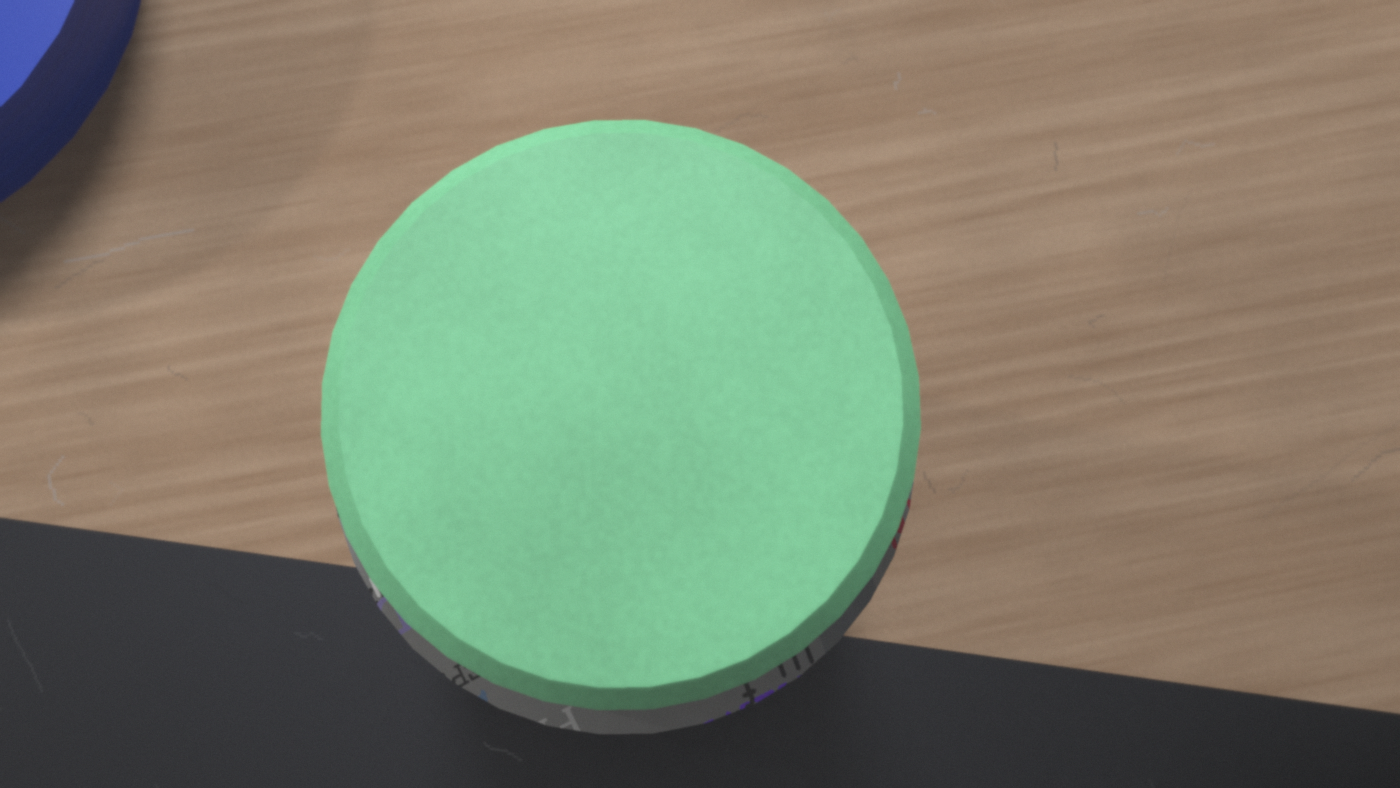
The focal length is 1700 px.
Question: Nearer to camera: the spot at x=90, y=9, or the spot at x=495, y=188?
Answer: The spot at x=495, y=188 is closer to the camera.

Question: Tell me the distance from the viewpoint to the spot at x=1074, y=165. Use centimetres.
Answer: That's 28.8 centimeters.

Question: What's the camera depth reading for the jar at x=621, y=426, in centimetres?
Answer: Estimated at 15.8 centimeters.

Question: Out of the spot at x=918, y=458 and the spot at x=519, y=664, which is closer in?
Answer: Looks like the spot at x=519, y=664.

